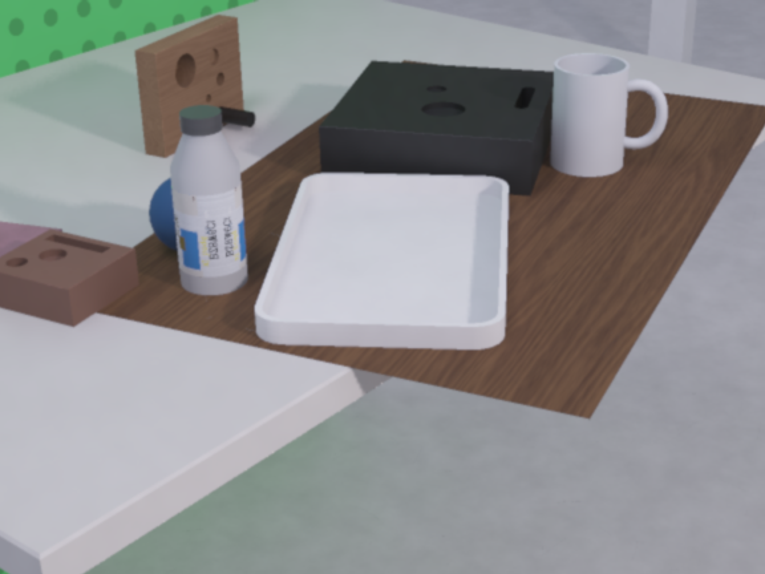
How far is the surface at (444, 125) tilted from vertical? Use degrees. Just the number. 90
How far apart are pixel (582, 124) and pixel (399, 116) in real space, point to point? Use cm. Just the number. 16.3
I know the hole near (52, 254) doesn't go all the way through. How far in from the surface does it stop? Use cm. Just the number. 0.6
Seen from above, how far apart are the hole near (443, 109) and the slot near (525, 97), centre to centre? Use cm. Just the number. 8.2
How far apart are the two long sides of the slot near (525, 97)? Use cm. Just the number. 1.3
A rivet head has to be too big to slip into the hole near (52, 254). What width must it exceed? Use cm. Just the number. 2.1
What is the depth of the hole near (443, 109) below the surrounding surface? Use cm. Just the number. 0.5
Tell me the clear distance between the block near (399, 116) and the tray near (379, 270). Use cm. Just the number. 0.6
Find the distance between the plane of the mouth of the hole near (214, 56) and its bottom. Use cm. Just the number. 0.5
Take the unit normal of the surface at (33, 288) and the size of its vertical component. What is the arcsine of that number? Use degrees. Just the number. 1
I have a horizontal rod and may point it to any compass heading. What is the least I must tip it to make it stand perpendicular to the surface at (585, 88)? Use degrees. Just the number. 0
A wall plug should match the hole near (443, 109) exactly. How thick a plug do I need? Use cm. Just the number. 4.0
